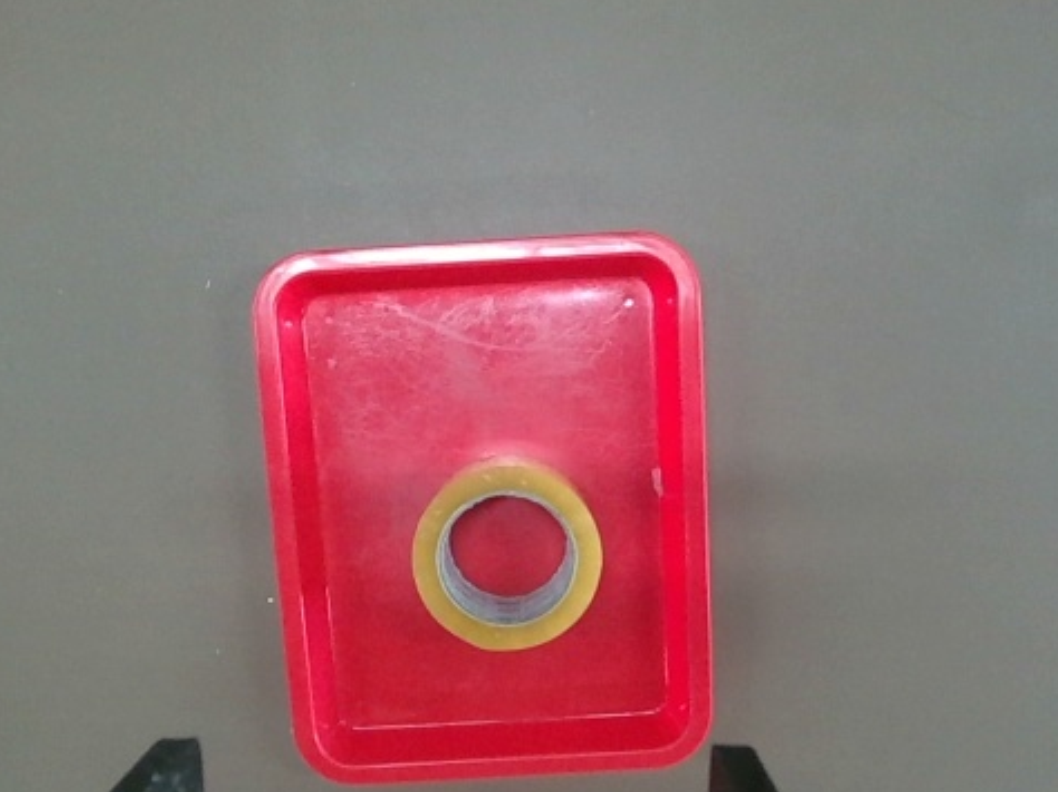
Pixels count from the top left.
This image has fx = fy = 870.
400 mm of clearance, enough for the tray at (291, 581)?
Yes.

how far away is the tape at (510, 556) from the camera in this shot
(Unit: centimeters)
56.0 cm from the camera.

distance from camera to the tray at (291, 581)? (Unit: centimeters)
It's about 53.2 cm away.

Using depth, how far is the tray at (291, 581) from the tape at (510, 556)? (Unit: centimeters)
It comes to 13.8 cm.

